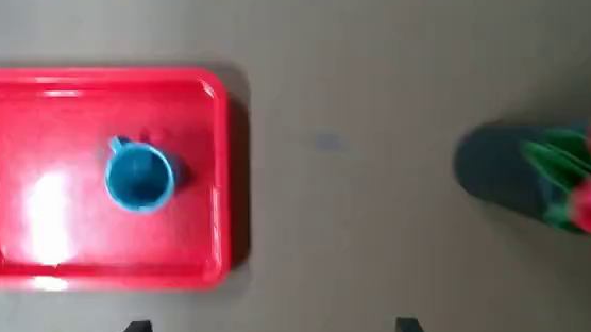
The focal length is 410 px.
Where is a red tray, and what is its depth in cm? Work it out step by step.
Position in the image: (77, 125)
Edge pixels: (102, 68), (104, 287)
Apparent size = √((104 - 102)² + (287 - 68)²) = 219 px
True size ≈ 26.4 cm
Distance = focal length · true size / apparent size = 410 · 26.4 / 219 = 49.4 cm
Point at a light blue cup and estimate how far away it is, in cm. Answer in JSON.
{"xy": [139, 179], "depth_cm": 50.7}
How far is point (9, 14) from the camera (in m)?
0.497
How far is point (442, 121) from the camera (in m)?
0.512
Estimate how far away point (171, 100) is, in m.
0.507
